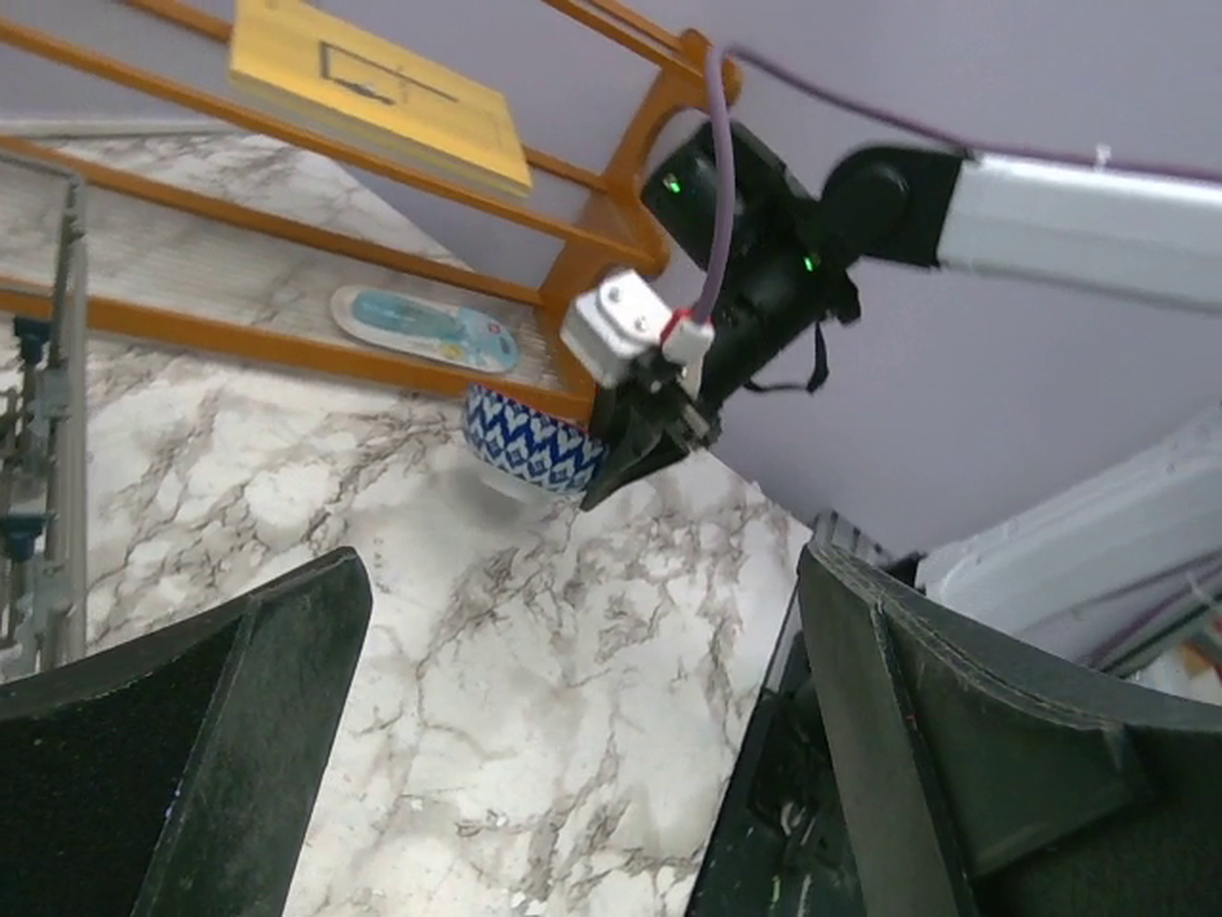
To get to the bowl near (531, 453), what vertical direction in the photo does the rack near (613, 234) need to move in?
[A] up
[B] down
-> B
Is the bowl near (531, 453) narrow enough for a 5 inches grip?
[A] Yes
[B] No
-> A
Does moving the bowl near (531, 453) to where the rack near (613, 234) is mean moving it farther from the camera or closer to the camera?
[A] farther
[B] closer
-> A
